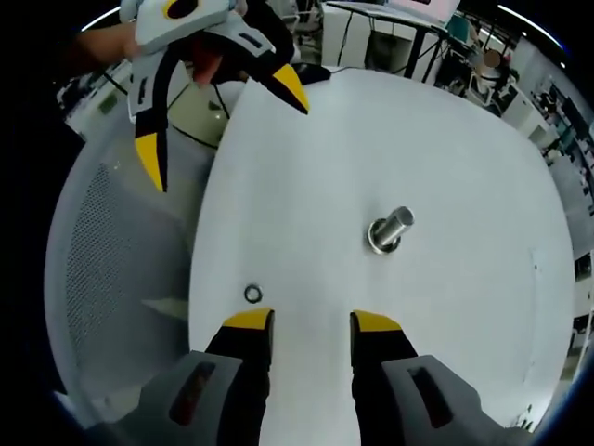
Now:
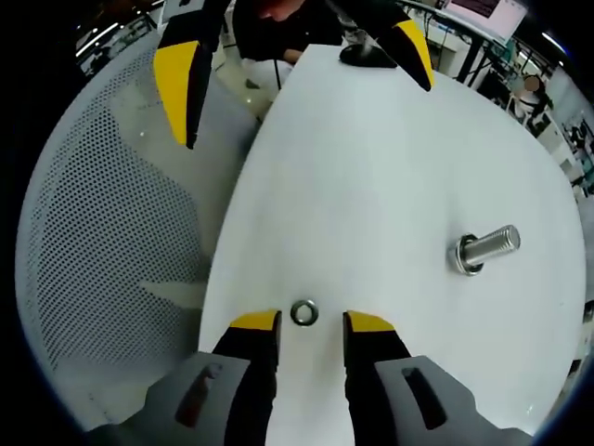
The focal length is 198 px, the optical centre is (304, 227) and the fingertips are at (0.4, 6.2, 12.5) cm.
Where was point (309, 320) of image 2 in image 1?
[255, 299]
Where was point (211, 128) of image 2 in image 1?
[176, 167]
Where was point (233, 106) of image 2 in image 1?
[190, 148]
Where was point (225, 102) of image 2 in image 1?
[183, 148]
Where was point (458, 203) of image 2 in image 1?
[375, 192]
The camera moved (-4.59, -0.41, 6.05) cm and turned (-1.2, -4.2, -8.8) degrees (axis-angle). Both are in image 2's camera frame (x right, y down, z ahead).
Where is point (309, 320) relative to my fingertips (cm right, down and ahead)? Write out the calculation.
In image 1: (255, 299)
Lens distortion: too large to triangulate
Depth ≈ 12.4 cm
Right of the camera ≈ 0.3 cm
Down from the camera ≈ 6.3 cm
Offset = (right, down, depth) - fingertips = (0.3, 6.3, 12.4) - (0.4, 6.2, 12.5) = (-0.1, 0.1, -0.1) cm
Is that point where the fingertips would close? yes
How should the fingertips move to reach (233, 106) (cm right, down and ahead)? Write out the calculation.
In image 1: (190, 148)
Lens distortion: too large to triangulate
Depth ≈ 16.4 cm
Right of the camera ≈ -7.2 cm
Down from the camera ≈ -12.3 cm
Offset = (right, down, depth) - fingertips = (-7.2, -12.3, 16.4) - (0.4, 6.2, 12.5) = (-7.6, -18.5, 3.9) cm
Is that point where the fingertips would close? no
